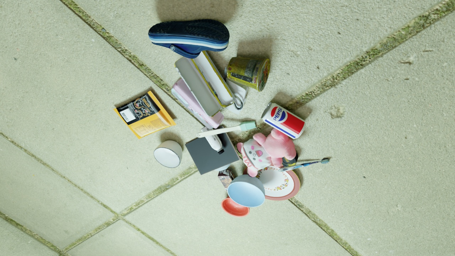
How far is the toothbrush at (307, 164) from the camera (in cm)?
117.7
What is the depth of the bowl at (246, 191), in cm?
128.4
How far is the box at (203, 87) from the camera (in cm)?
101.8
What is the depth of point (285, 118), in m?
1.020
